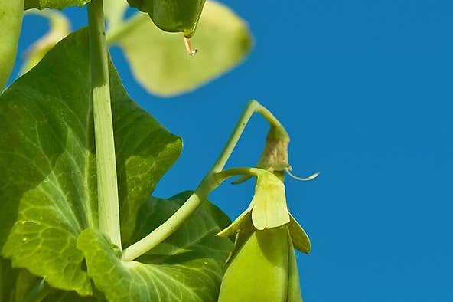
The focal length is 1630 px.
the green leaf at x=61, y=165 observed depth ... 37 cm
